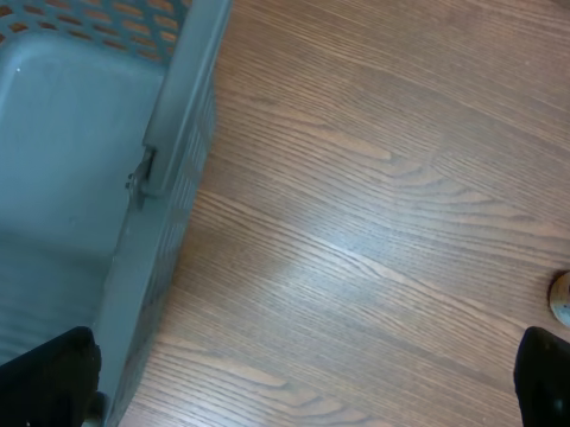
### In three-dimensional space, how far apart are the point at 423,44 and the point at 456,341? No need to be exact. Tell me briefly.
35 cm

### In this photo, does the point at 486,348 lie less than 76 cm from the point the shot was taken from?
yep

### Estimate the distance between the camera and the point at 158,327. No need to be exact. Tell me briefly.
Roughly 42 cm from the viewpoint.

